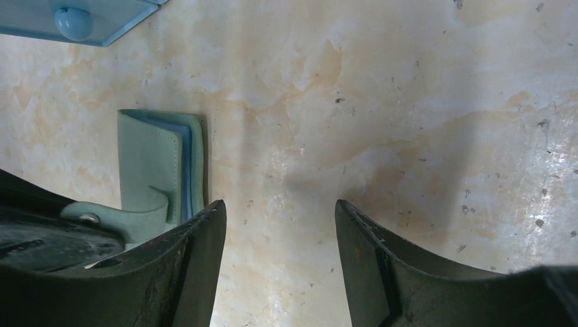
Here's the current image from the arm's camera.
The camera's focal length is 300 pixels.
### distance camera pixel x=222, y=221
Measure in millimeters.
138 mm.

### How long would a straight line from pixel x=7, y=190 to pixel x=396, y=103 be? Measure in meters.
0.183 m.

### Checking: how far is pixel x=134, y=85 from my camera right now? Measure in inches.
8.5 in.

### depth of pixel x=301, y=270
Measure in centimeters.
17.2 cm.

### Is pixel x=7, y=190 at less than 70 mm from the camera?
No.

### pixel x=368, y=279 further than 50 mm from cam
Yes.

